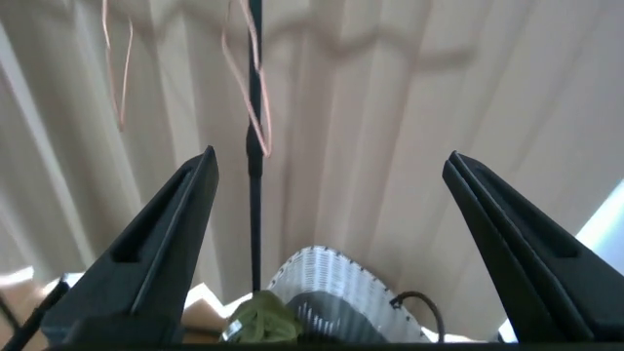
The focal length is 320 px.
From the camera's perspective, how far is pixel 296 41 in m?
0.533

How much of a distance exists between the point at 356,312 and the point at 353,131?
1.602 feet

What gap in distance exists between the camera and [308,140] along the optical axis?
2.191ft

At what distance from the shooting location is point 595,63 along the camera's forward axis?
1.858ft

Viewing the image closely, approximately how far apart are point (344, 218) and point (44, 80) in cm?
68.8

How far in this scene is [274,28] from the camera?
525mm

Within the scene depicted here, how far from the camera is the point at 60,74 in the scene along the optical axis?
0.563 metres

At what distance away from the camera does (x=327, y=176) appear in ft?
2.376

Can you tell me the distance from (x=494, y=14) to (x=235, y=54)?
17.47 inches

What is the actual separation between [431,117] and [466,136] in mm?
96

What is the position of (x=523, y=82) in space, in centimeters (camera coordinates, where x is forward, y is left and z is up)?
(58.8, -40.0, 17.7)

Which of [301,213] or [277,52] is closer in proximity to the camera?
[277,52]

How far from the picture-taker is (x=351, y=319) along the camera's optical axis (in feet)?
2.805

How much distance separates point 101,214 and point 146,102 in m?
0.368

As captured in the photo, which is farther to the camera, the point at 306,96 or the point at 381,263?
the point at 381,263

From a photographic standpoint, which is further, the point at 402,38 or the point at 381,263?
the point at 381,263

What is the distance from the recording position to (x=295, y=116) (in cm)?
63.0

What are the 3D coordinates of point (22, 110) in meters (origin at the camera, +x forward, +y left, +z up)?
(0.611, 0.566, 0.129)

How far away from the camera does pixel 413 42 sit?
0.544m

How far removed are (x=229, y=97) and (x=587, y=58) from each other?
66.0cm

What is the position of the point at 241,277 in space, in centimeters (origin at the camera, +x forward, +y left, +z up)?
(99.1, 21.8, -31.9)
